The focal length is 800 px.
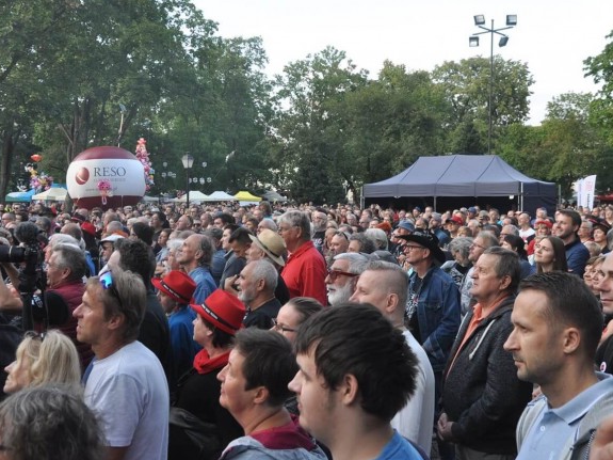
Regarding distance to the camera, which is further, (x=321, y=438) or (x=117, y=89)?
(x=117, y=89)

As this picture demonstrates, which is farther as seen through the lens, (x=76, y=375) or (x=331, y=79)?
(x=331, y=79)

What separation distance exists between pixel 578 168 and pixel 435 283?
55.1 m

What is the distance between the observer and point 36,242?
14.5ft

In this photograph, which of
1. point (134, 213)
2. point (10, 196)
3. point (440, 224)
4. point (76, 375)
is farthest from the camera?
point (10, 196)

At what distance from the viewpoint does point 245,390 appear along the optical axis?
10.2ft

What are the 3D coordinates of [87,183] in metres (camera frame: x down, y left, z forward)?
(-1.77, 8.26, 30.02)

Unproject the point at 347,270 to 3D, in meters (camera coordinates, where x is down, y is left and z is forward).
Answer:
(0.30, -0.30, 5.81)

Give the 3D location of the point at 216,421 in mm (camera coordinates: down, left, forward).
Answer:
(943, 443, 3937)

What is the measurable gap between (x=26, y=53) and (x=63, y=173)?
35.2m

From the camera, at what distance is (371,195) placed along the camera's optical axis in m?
31.5

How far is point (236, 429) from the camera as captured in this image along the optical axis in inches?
152

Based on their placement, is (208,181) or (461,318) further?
(208,181)

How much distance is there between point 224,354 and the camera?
4.18 m

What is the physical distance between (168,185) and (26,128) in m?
35.8

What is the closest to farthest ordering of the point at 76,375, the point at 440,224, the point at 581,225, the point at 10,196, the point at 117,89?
1. the point at 76,375
2. the point at 581,225
3. the point at 440,224
4. the point at 117,89
5. the point at 10,196

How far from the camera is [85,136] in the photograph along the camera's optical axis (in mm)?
42116

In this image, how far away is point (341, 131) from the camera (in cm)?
6225

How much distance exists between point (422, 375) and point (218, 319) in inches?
43.9

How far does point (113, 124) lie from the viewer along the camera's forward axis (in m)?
54.6

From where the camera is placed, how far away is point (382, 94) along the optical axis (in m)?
61.2

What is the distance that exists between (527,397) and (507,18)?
29.2 m

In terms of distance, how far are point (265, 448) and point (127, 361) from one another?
105 cm
